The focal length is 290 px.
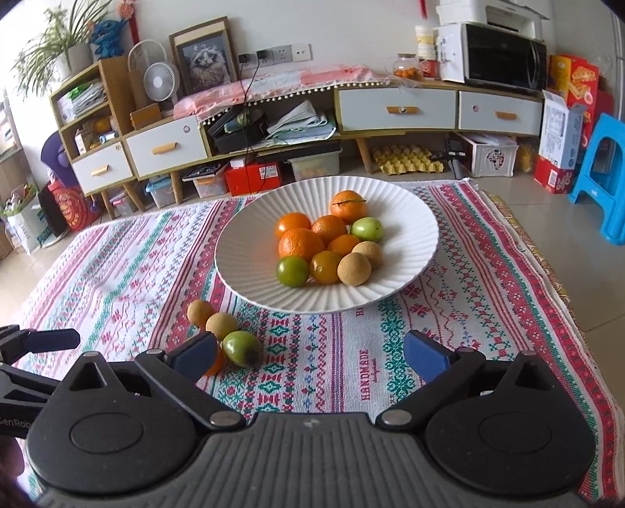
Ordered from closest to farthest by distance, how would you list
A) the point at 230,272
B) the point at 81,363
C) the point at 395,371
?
the point at 81,363 → the point at 395,371 → the point at 230,272

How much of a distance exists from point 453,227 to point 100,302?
1.408 feet

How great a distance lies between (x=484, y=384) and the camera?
0.240 ft

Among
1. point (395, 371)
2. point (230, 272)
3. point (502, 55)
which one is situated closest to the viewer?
point (395, 371)

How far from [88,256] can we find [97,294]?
0.490ft

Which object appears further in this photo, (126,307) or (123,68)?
(123,68)

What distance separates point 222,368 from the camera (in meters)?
0.216

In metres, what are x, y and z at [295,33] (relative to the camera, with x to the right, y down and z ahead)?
(-0.064, -1.037, 0.989)

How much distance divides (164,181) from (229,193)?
0.328 metres

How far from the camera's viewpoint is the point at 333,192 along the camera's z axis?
1.118ft

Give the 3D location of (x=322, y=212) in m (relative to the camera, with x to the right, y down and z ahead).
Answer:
(0.014, -0.061, 0.332)

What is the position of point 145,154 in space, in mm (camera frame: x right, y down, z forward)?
(-723, -487, 1060)

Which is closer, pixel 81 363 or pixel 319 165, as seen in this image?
pixel 81 363

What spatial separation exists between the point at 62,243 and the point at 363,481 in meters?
1.915

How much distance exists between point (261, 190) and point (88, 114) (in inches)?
36.69

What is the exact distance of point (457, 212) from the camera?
32.0 cm

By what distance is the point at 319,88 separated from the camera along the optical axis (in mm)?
935

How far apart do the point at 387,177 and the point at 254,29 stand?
914 millimetres

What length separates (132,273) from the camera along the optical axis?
0.330 m

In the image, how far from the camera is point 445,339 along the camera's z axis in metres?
0.198

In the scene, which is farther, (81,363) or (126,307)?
(126,307)

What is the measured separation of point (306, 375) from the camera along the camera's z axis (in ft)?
0.662

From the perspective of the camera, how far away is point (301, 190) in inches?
13.62
